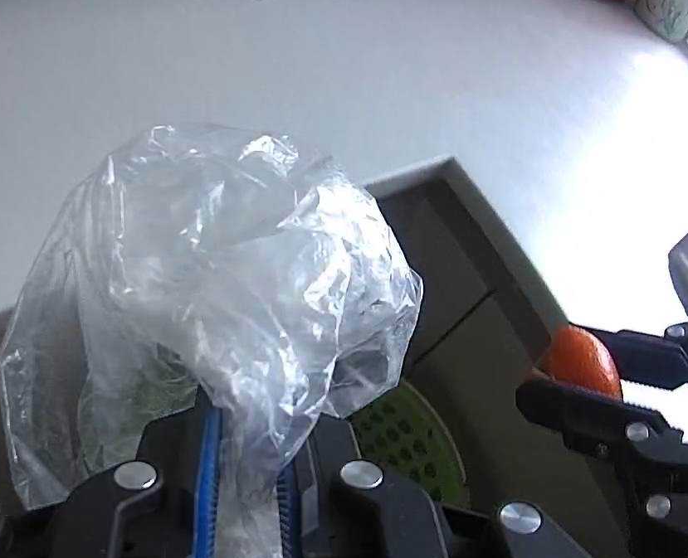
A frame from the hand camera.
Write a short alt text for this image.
Robot grippers work over an open box on a pale surface, with a clear plastic bag and a small orange item in view.

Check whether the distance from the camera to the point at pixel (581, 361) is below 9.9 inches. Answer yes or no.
Yes

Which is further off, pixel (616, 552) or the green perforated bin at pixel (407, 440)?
green perforated bin at pixel (407, 440)

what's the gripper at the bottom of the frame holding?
A clear plastic bag

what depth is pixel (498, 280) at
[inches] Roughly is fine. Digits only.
12

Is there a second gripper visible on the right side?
Yes, part of another black gripper shows at the right.

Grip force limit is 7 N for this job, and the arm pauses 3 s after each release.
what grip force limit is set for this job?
The grip force limit is 7 N.

